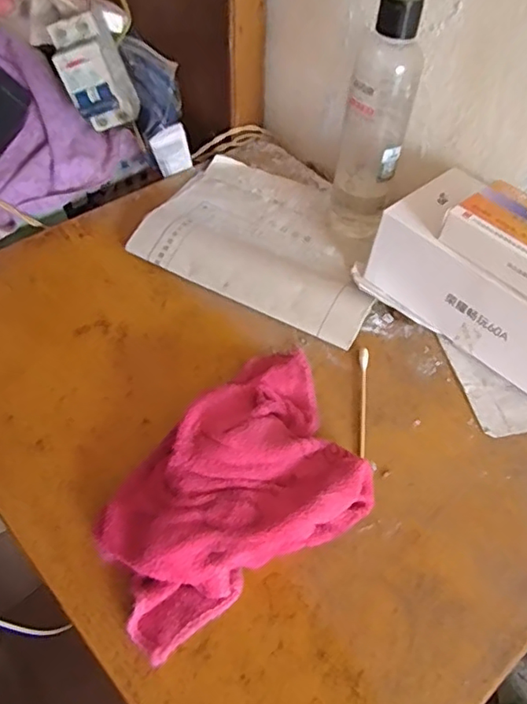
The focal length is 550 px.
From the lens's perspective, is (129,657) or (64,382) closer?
(129,657)

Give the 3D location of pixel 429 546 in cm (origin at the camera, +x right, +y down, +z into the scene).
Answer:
(9.5, 11.2, 30.2)

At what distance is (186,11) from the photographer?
0.516 metres

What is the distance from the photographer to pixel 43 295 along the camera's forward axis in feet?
1.355

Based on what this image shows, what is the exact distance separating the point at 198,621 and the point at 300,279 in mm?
247

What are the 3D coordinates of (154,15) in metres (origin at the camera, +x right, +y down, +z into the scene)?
(-0.090, -0.279, 0.517)

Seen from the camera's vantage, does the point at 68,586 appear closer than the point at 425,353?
Yes

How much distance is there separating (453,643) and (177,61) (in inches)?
20.45

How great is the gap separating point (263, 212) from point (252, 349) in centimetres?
14.1

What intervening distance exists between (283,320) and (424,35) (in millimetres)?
212

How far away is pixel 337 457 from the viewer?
31.7 centimetres

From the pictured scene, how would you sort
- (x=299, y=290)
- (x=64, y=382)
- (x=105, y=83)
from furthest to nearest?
(x=105, y=83) → (x=299, y=290) → (x=64, y=382)

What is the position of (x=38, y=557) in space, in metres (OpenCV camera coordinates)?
(-0.122, 0.112, 0.294)

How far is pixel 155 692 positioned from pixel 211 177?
1.317 ft

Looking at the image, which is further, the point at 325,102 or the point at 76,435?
the point at 325,102

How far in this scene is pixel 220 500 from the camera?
0.281 metres

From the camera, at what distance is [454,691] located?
254mm

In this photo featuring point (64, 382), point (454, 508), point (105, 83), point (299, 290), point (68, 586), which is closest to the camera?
point (68, 586)

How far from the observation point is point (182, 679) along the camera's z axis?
0.842ft

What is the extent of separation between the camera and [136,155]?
1.715 feet

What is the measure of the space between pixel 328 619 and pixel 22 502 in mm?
183

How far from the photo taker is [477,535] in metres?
0.307

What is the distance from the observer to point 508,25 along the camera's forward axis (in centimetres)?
36.2
